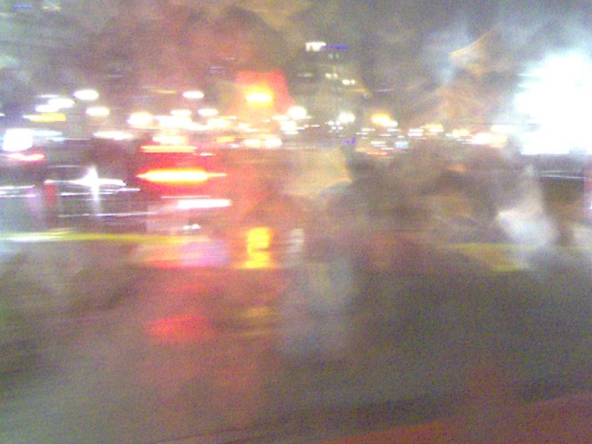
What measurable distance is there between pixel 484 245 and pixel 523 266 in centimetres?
229

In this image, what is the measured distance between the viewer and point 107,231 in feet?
40.8

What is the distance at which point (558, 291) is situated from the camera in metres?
7.44

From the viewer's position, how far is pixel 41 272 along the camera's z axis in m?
7.70

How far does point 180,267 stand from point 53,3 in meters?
12.3

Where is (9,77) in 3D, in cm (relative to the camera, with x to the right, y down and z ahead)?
(-640, -317, 1817)

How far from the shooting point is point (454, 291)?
7.40m

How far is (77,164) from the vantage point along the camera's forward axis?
44.1 ft

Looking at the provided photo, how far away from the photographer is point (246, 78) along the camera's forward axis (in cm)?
6504

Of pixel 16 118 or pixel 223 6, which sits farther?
pixel 223 6

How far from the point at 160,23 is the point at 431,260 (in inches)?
1511

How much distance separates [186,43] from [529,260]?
48.5 metres

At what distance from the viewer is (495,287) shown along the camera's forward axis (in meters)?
7.56

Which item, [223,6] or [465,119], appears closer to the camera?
[465,119]

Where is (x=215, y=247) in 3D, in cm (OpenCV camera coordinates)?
(-99, 30, 1007)

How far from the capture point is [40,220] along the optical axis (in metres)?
12.7

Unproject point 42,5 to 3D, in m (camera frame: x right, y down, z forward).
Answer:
(-5.87, -4.87, 18.57)

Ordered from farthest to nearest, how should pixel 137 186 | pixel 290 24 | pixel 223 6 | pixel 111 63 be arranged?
pixel 223 6 > pixel 111 63 > pixel 137 186 > pixel 290 24

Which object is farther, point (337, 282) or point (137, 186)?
point (137, 186)

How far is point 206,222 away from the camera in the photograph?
13.7 m

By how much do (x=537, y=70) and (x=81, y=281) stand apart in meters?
12.7

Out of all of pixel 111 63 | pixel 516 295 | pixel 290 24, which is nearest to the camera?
pixel 290 24

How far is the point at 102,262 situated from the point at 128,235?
3836 mm
